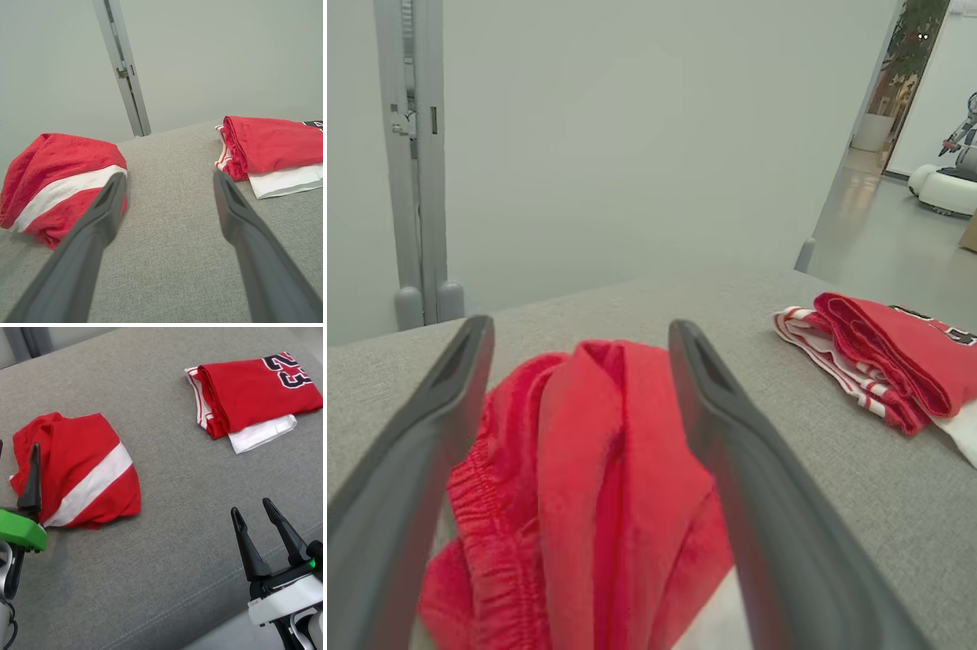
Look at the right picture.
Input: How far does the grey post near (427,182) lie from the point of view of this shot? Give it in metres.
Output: about 0.567 metres
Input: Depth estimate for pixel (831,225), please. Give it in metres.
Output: about 2.485 metres
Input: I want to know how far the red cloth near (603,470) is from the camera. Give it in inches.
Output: about 5.5 inches
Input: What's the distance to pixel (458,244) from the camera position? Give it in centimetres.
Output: about 64.4 centimetres
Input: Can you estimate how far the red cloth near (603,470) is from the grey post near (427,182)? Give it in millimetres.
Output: about 577 millimetres
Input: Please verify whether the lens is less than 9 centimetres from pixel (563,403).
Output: no
